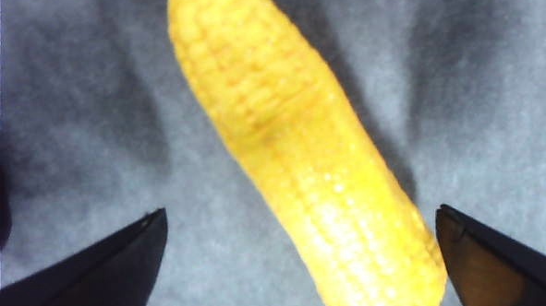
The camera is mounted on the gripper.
**Question:** Work out how far left or right the small yellow vegetable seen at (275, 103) is from the claw.
**Answer:** 0.7 centimetres to the left

**Question:** Camera distance of the small yellow vegetable?
**Answer:** around 11.7 centimetres

**Question:** Seen from my wrist camera, is the small yellow vegetable above or below my line, and how far?
**Answer:** 3.9 centimetres up

